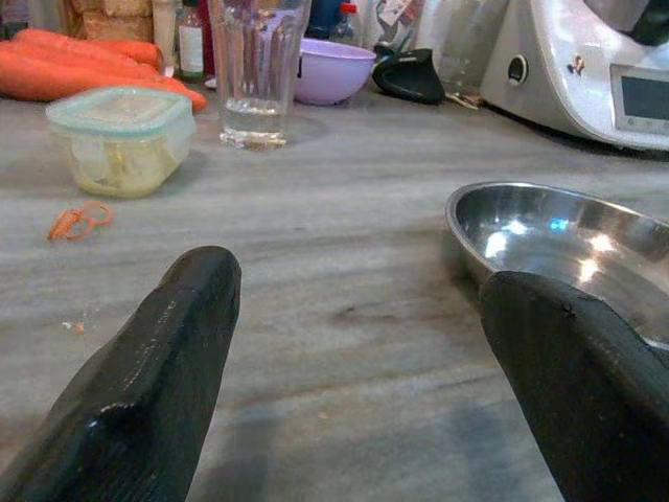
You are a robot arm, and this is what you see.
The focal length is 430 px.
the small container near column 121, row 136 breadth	8.2 cm
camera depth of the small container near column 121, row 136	22.6 cm
